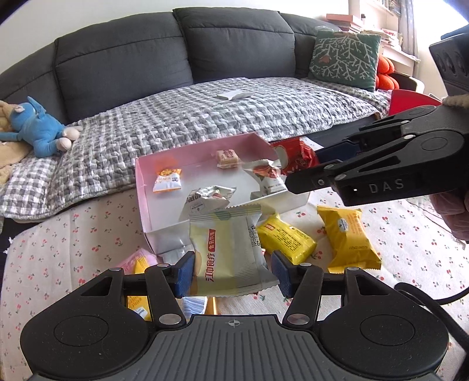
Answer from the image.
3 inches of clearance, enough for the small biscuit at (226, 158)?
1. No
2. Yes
2. Yes
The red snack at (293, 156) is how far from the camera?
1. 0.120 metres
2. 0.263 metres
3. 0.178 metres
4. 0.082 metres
3. 0.178 metres
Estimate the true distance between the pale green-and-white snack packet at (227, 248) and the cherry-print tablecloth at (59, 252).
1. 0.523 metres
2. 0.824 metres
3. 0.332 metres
3. 0.332 metres
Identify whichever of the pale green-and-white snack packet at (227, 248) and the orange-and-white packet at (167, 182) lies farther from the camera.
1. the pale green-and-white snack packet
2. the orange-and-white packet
2. the orange-and-white packet
